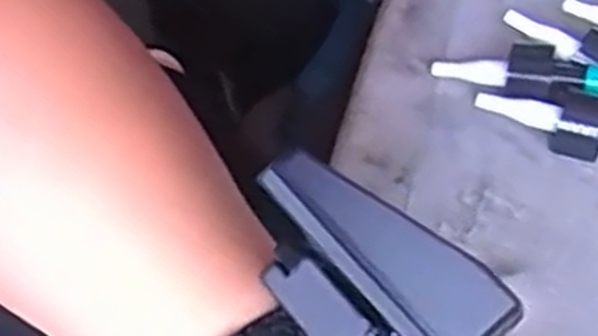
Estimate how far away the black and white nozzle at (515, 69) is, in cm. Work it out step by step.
Edges: (429, 73), (581, 64)
Physical size ≈ 7.3 cm
Size in pixels = √((581 - 429)² + (73 - 64)²) = 152 px
Focal length ≈ 930 px
Distance from the camera = focal length · physical size / size in pixels = 930 · 7.3 / 152 = 44.7 cm
